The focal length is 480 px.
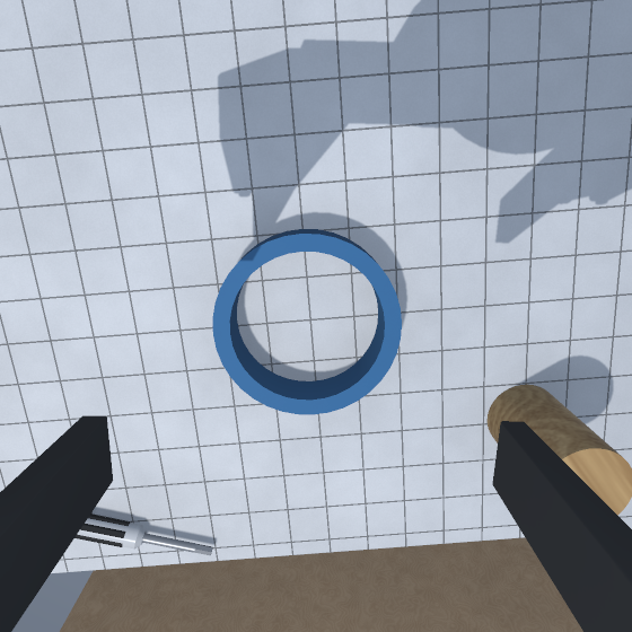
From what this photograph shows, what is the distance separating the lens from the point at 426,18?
0.731 feet

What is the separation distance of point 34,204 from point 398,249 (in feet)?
0.61

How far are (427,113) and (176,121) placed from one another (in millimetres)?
121

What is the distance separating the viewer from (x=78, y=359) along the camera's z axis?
0.27 metres

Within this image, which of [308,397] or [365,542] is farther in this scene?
[365,542]

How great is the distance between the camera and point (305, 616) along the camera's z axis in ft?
2.20

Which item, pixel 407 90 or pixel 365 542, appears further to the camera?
pixel 365 542

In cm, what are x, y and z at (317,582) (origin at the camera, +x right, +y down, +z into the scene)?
(0.3, 40.1, 72.6)

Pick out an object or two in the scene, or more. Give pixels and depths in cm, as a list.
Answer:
- cylinder [567,441]: 21.5 cm
- screwdriver [130,535]: 28.1 cm

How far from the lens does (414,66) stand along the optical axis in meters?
0.23

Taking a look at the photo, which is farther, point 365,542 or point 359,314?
point 365,542

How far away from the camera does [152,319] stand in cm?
25.9

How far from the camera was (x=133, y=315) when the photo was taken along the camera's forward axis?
25.9cm

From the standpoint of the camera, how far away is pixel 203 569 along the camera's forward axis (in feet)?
2.53

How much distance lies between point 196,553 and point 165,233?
0.646 feet

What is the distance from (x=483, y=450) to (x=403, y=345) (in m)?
0.08

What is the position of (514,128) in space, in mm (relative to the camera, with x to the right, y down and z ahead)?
(97, -92, 236)

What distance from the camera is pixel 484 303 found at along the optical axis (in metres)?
0.26
